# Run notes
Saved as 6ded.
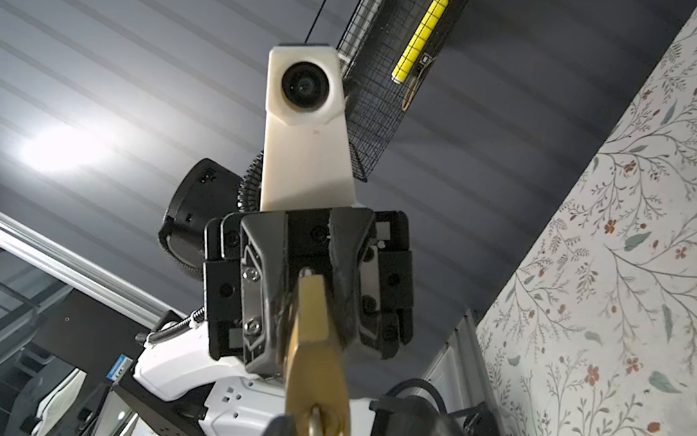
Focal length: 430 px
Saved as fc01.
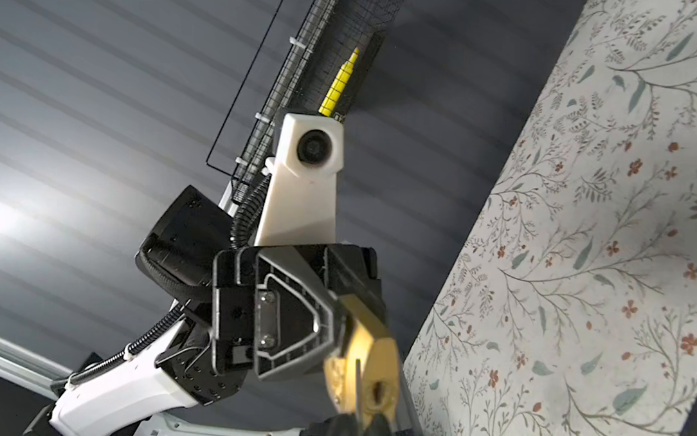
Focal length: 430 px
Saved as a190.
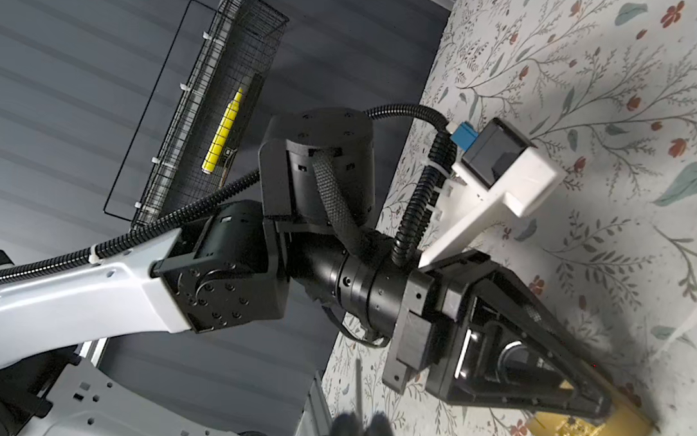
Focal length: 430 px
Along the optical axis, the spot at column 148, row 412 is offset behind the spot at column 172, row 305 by 14 centimeters.
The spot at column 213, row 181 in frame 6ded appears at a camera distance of 28 centimeters.
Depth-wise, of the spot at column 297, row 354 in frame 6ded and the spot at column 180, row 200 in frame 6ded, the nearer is the spot at column 297, row 354 in frame 6ded.
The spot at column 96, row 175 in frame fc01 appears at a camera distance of 72 centimeters.
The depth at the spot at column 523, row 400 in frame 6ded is 49 centimeters.
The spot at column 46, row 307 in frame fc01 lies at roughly 75 centimeters from the camera.
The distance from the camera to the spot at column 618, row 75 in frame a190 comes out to 31 centimeters.
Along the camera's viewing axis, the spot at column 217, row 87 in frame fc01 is 70 centimeters out.
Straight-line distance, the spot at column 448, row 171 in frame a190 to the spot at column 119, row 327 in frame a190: 25 centimeters.
